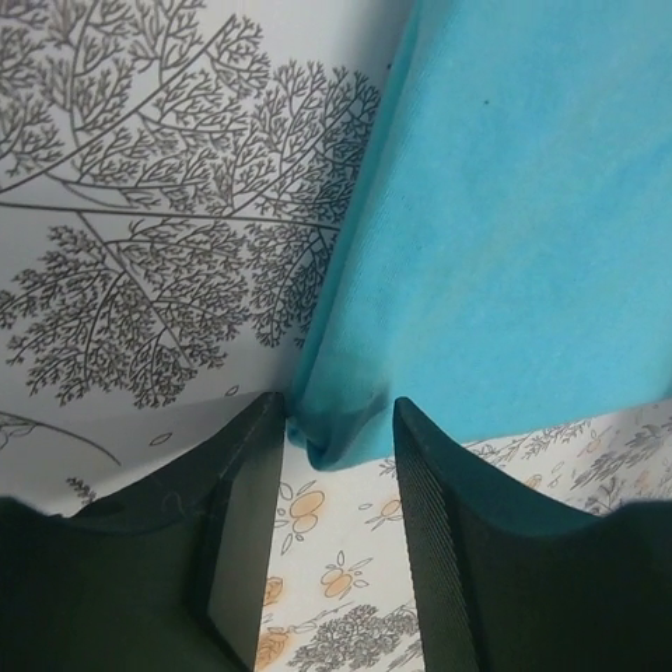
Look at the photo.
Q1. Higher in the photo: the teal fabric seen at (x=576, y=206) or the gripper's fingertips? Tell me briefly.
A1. In the photo, the teal fabric seen at (x=576, y=206) appears higher than the gripper's fingertips.

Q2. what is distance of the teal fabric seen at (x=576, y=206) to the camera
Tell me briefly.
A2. 0.160 m from the camera.

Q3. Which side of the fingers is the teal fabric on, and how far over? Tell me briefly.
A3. 0.070 m to the right, roughly.

